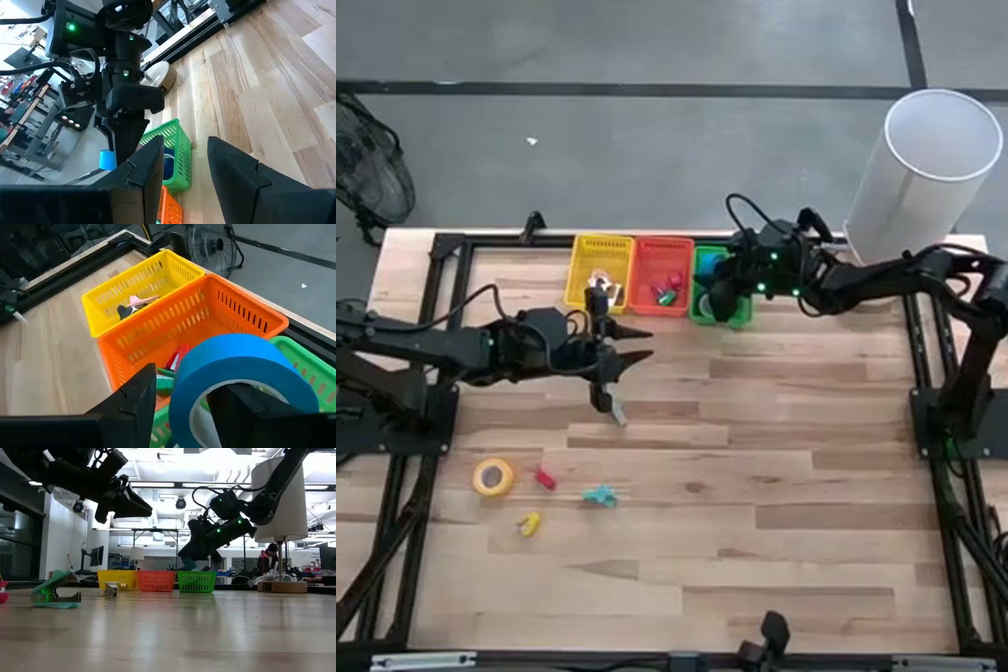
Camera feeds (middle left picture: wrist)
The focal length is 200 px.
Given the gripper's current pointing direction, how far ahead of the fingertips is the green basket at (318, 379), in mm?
Roughly 21 mm ahead of the tips.
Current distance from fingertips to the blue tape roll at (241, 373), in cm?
Close to 4.0 cm.
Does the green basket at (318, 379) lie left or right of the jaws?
right
